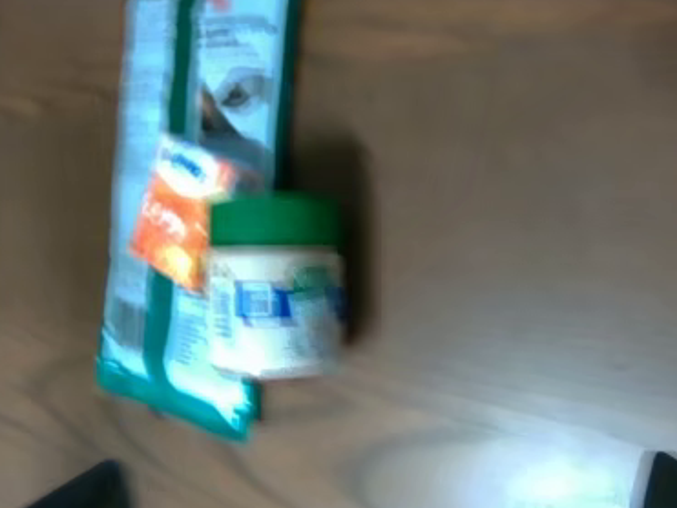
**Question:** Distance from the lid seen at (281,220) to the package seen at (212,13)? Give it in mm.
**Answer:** About 154 millimeters, straight-line.

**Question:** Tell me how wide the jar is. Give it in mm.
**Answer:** Probably around 63 millimeters.

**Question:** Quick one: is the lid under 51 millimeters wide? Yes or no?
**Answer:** yes

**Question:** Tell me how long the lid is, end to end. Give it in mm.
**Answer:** It measures roughly 60 millimeters.

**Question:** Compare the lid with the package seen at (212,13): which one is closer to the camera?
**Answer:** The lid, it seems.

